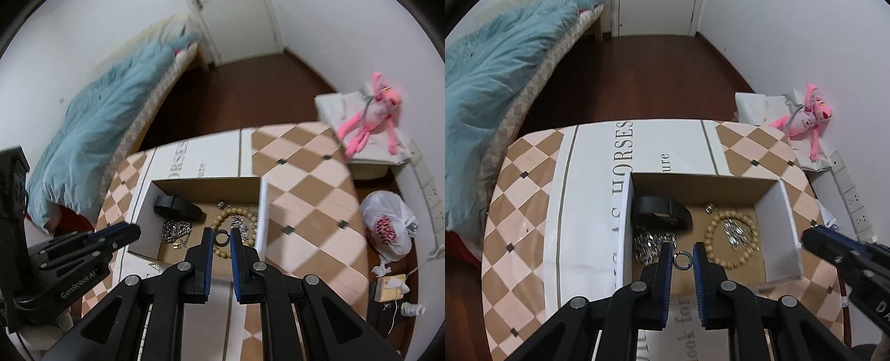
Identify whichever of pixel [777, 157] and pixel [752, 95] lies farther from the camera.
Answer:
pixel [752, 95]
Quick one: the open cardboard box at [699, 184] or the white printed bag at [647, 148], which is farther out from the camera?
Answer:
the white printed bag
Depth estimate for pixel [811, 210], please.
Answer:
272 mm
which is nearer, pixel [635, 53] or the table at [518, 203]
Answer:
the table at [518, 203]
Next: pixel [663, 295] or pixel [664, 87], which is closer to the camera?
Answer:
pixel [663, 295]
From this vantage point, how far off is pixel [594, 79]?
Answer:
1183 mm
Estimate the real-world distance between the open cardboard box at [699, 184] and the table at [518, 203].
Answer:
264 mm
